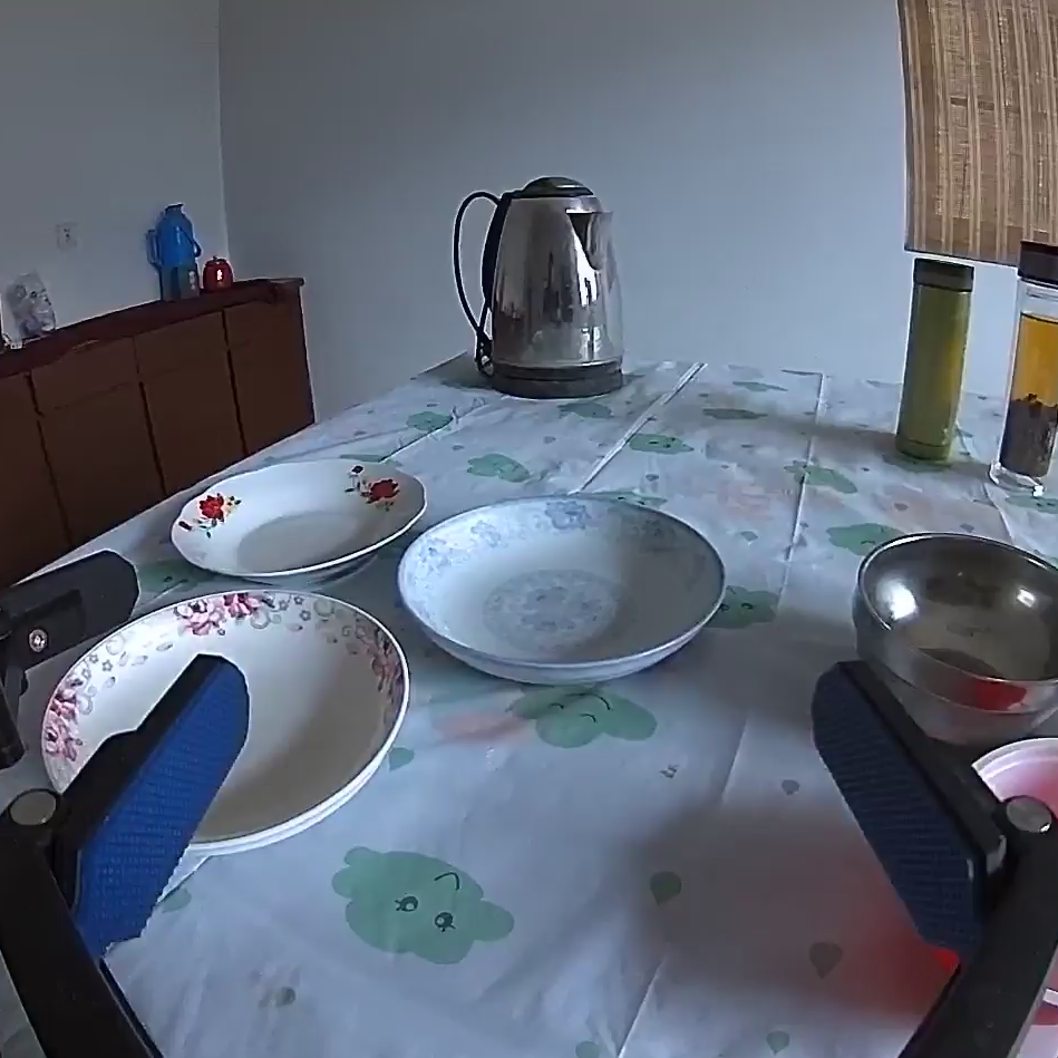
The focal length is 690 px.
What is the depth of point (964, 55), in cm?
139.6
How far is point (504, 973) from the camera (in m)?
0.18
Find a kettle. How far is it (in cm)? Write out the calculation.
Position in the image: (549, 243)
Opposite edges: (526, 187), (551, 397)
Size in pixels = √((551 - 526)² + (397 - 187)²) = 211 px
Physical size ≈ 25.0 cm
Depth = focal length · physical size / size in pixels = 690 · 25.0 / 211 = 81.8 cm
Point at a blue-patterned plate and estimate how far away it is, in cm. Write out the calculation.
Position in the image: (535, 591)
Opposite edges: (399, 589), (722, 589)
Size in pixels = 722 - 399 = 323 px
Physical size ≈ 17.8 cm
Depth = focal length · physical size / size in pixels = 690 · 17.8 / 323 = 38.0 cm
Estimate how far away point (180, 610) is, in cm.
33.1
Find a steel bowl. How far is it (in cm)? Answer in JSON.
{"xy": [976, 631], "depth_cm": 30.3}
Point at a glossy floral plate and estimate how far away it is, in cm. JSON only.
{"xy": [300, 525], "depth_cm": 48.5}
